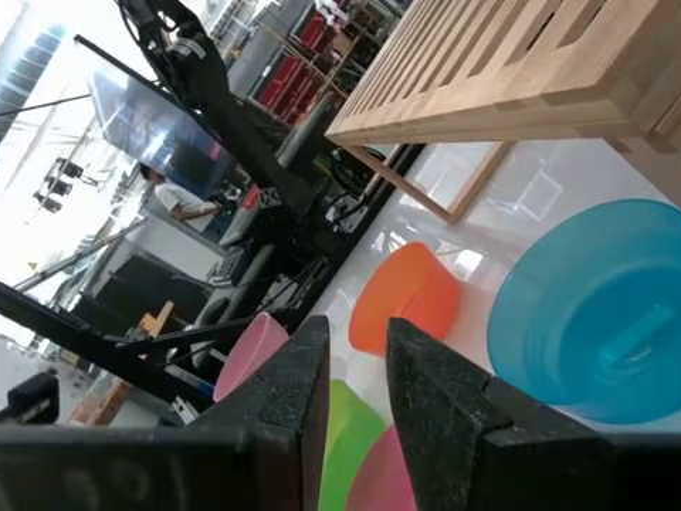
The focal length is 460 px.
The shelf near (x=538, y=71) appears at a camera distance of 0.13 m.
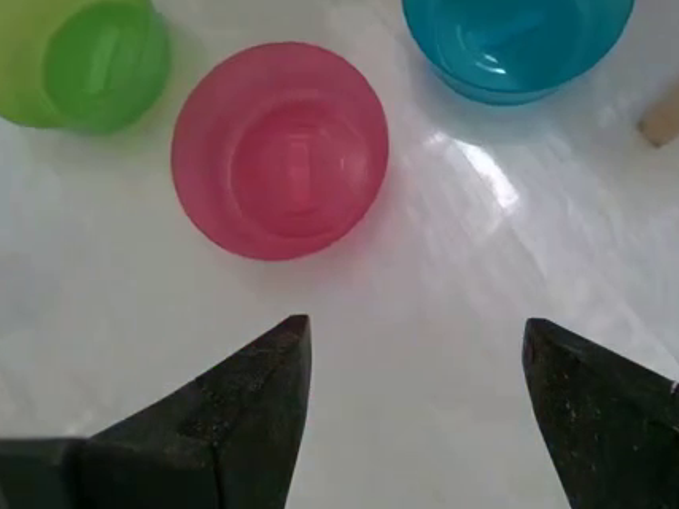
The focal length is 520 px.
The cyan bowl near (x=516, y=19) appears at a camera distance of 0.31 m.
